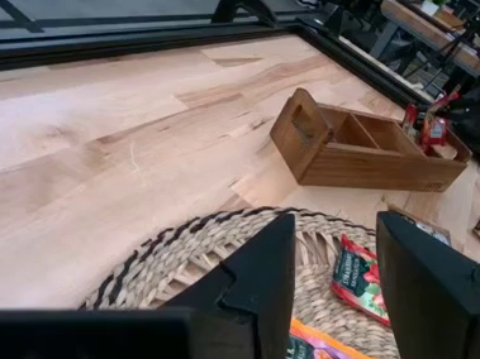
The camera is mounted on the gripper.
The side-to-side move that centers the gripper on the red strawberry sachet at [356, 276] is 0.031 m to the right.
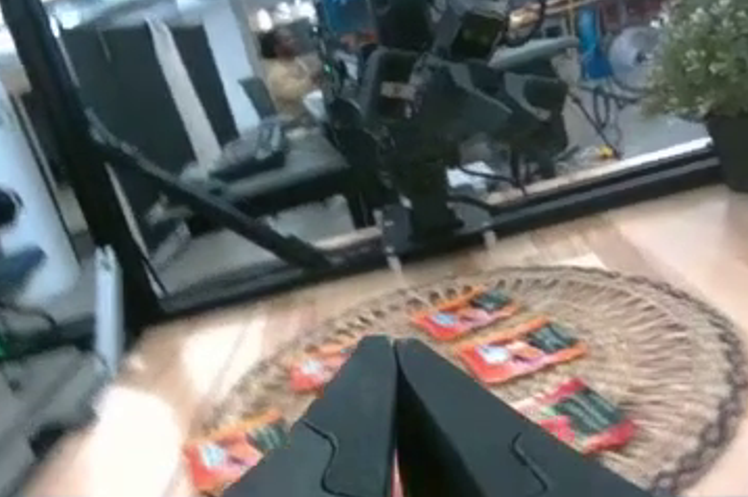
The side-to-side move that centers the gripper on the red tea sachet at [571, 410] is 0.133 m to the right.
